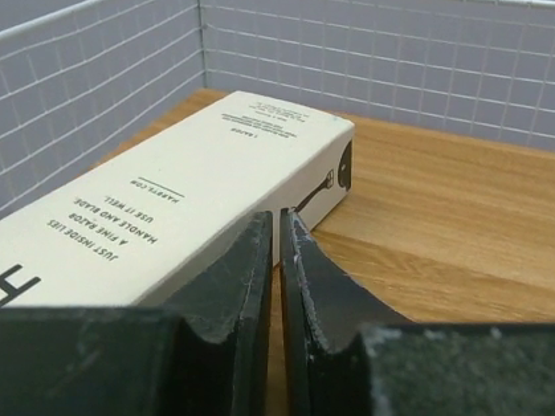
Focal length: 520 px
Prompt: how much left or right till im lined up with the white box at (x=175, y=192)
(A) right 0.028 metres
(B) left 0.028 metres
Response: (B) left 0.028 metres

